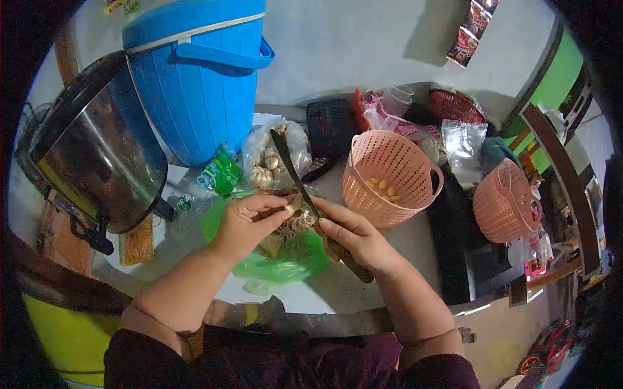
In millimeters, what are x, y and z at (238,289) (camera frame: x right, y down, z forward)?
(-133, 151, 312)

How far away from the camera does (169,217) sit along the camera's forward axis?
0.329m

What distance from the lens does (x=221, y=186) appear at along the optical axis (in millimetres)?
380

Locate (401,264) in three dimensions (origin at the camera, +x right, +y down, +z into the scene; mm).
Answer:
(123, 85, 251)

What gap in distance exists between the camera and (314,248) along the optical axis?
13.73 inches

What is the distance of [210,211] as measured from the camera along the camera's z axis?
1.145ft

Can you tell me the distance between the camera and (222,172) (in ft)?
1.230

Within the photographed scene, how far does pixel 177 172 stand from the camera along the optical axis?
389mm

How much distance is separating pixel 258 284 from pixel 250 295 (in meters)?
0.025

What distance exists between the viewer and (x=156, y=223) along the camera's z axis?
1.049 ft

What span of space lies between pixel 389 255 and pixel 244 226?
0.193 metres

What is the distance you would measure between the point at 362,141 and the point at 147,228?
0.479 metres

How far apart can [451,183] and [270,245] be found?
41.9 cm

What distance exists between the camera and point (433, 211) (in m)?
0.401

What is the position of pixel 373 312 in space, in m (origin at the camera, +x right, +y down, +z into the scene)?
(0.105, 0.193, 0.305)

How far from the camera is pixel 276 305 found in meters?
0.310
